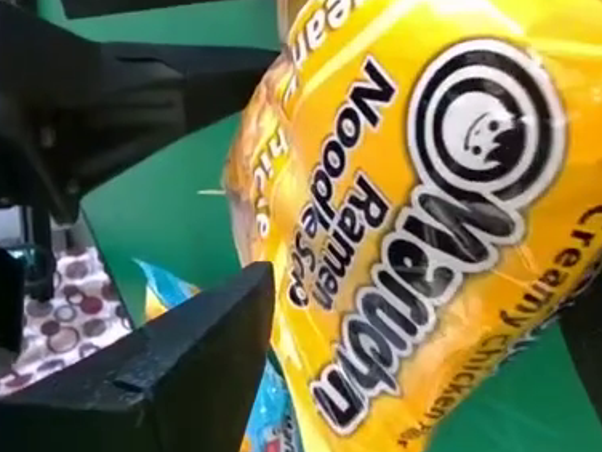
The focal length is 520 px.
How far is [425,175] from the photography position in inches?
3.04

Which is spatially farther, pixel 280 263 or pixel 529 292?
pixel 280 263

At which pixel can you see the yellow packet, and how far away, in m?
(431, 218), 0.079 m

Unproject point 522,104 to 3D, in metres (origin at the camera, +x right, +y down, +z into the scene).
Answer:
(0.029, -0.016, 0.064)

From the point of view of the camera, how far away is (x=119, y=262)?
401 mm

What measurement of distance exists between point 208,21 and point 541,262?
0.592 feet

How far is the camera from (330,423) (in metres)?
0.11

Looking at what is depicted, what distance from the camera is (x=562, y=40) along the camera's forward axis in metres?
0.06

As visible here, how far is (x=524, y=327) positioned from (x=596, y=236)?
0.063 feet

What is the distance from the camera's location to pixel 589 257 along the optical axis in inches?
2.72

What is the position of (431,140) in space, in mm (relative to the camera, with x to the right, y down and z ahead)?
(19, -13, 75)

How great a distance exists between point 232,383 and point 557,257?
0.05 m

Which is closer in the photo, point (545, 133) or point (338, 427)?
point (545, 133)

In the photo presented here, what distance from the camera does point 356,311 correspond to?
96 millimetres

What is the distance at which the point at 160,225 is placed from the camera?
311 millimetres

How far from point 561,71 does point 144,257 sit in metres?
0.32

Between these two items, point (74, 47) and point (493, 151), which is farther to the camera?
point (74, 47)

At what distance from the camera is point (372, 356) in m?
0.10
